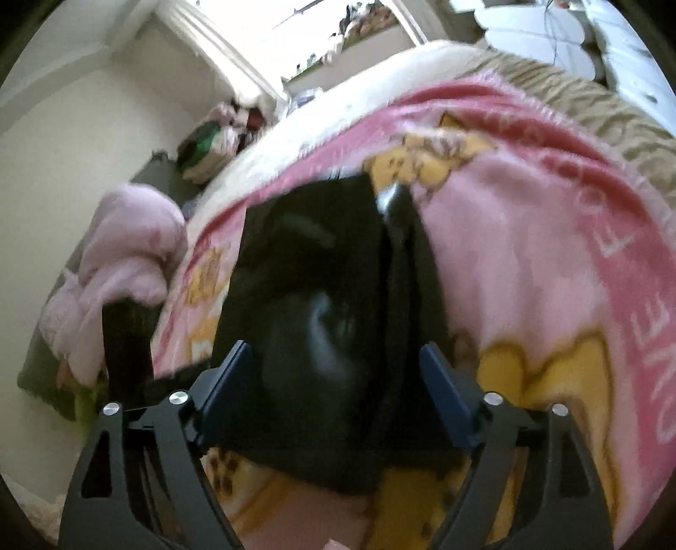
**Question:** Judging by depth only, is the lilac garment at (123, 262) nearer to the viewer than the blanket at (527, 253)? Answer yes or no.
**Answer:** No.

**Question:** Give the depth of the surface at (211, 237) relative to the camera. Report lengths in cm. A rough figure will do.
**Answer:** 75 cm.

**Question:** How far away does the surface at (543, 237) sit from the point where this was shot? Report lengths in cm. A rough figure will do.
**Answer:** 16 cm.

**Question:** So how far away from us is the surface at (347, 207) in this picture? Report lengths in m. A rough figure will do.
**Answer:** 0.22 m.

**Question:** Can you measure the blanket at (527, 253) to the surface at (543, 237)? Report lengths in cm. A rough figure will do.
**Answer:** 2 cm.

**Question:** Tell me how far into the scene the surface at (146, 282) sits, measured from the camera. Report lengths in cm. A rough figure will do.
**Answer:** 77 cm.

